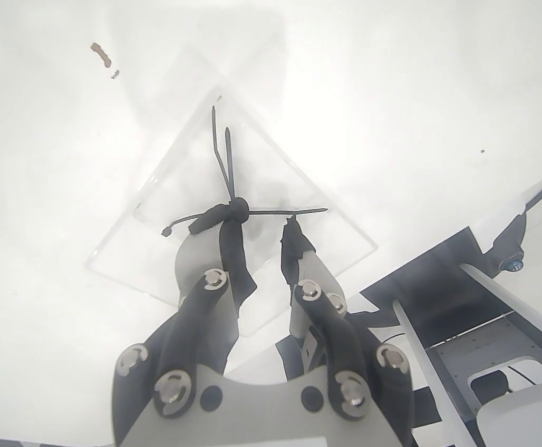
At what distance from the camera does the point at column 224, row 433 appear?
5.1 centimeters
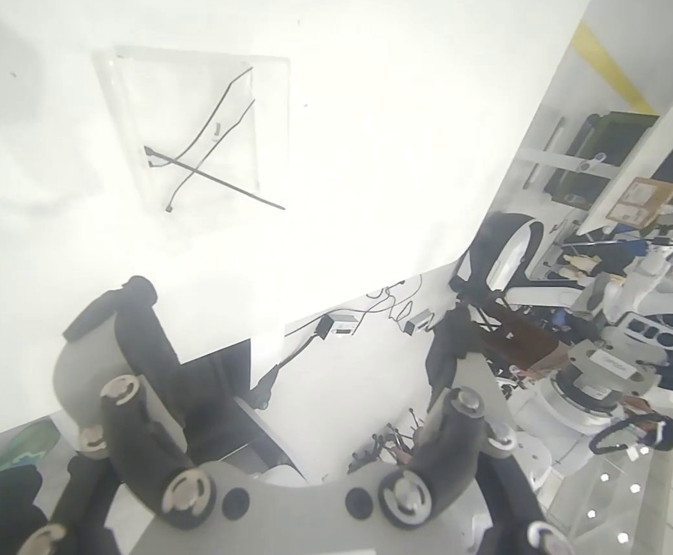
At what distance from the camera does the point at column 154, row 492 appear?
5.4 centimeters
